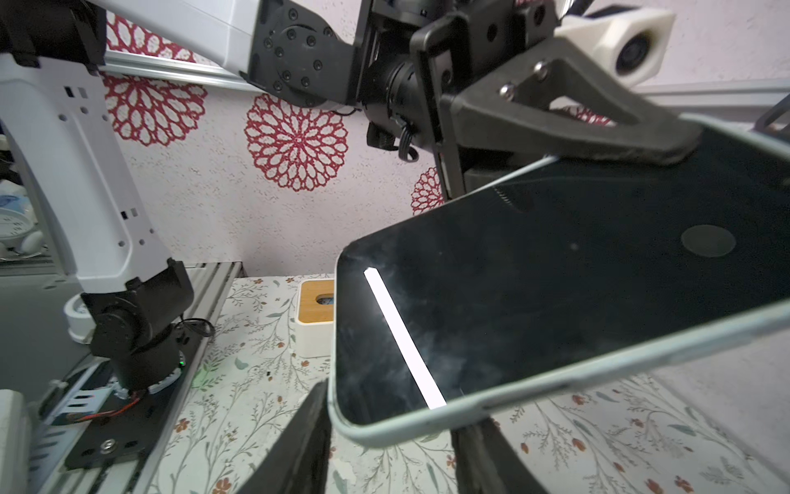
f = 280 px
Question: Tell me which way, left or right, the TCP should go for the black-screened phone at pixel (556,277).
Answer: Right.

Question: Please tell me if, in the camera image, the end effector must shift up or down to be aimed at the black-screened phone at pixel (556,277).
Answer: It has to go up to point at the black-screened phone at pixel (556,277).

